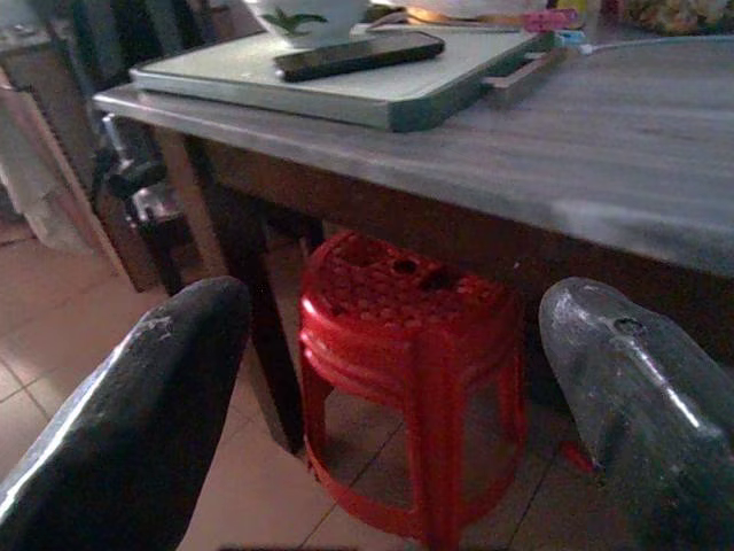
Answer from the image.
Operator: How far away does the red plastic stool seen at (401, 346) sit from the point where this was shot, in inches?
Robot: 20.2in
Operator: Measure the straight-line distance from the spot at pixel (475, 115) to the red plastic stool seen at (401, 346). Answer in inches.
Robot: 10.3in
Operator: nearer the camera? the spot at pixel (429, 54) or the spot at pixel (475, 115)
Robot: The spot at pixel (475, 115)
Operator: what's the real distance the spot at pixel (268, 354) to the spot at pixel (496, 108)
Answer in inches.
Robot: 21.1in
